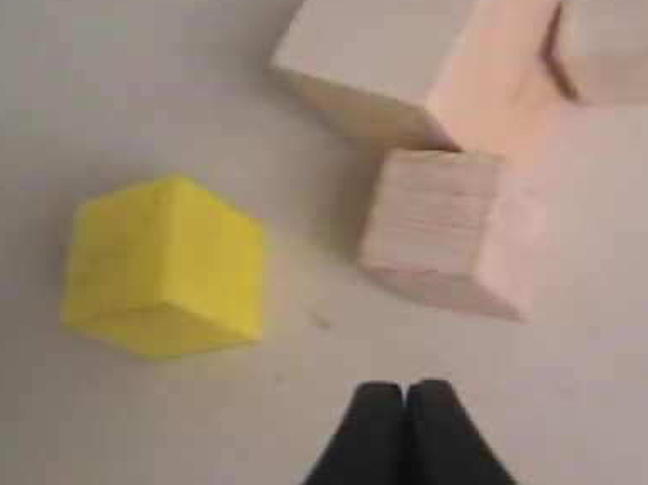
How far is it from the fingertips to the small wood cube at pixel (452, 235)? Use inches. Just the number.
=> 6.9
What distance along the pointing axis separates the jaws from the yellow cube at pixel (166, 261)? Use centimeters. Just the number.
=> 21.7
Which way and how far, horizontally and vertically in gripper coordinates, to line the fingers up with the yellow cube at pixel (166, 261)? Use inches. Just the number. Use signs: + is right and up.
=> (-3.7, -2.6)
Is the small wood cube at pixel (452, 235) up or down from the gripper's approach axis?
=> down
